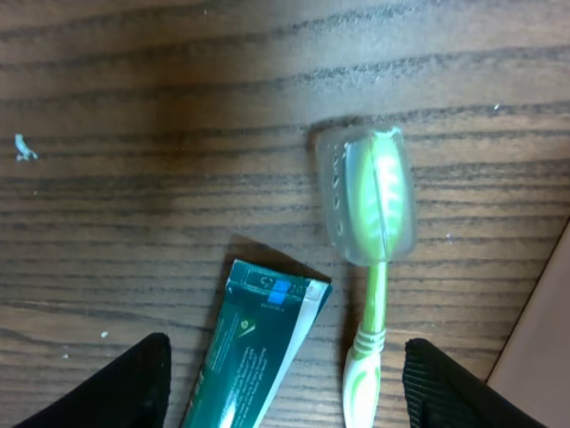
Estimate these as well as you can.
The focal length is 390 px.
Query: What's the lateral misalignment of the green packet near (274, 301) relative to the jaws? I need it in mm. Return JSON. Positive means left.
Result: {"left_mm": 4}
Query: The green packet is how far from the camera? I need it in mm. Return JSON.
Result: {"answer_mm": 118}
